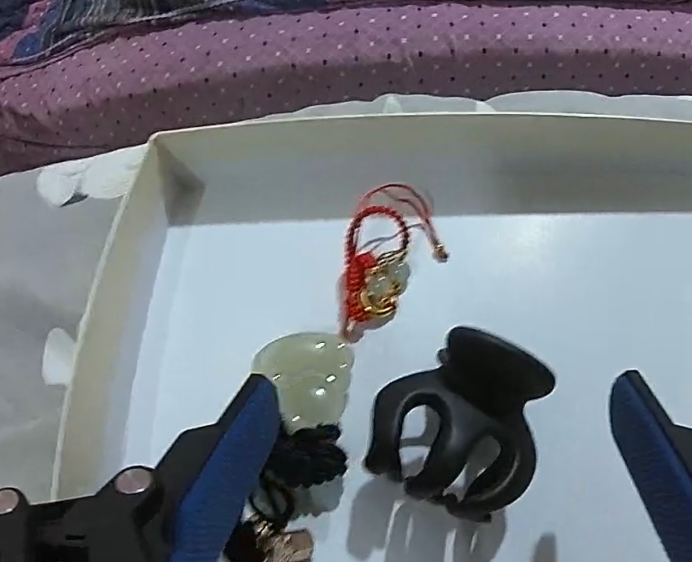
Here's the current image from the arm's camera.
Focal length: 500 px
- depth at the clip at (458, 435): 12.3 cm.
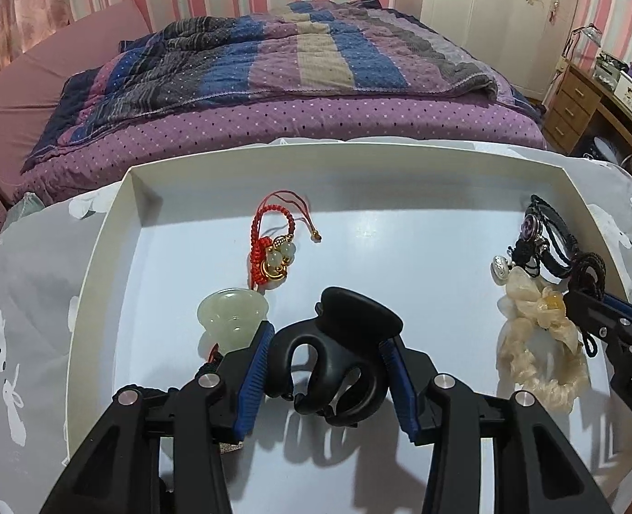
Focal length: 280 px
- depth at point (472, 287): 14.4 cm.
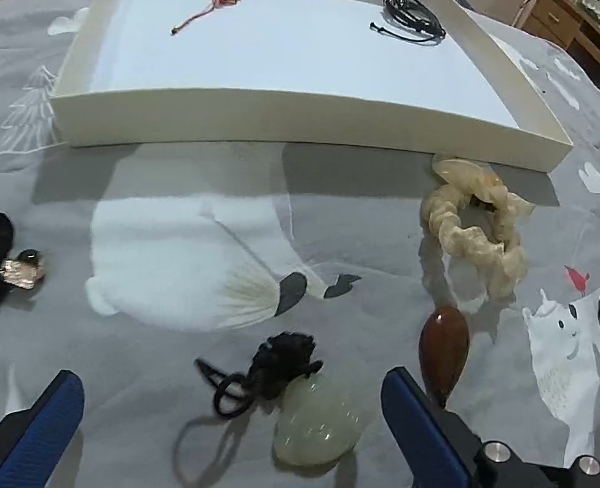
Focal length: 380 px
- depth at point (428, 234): 18.5 cm.
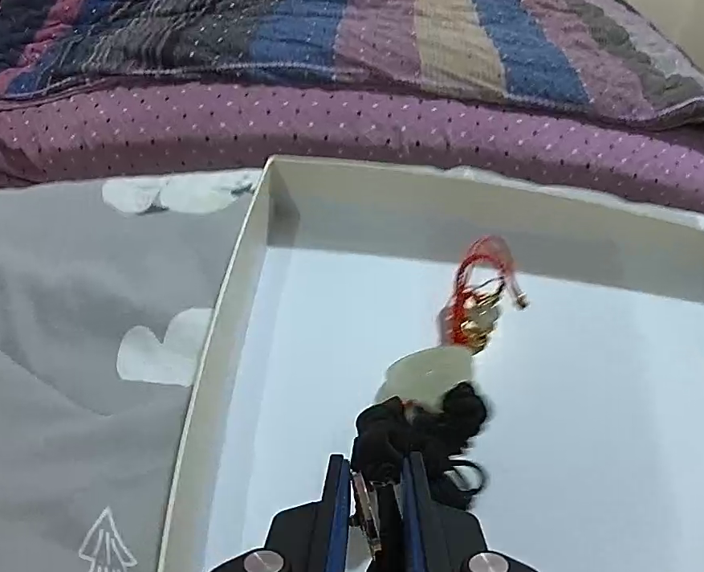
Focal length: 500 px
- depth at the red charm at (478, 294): 22.0 cm.
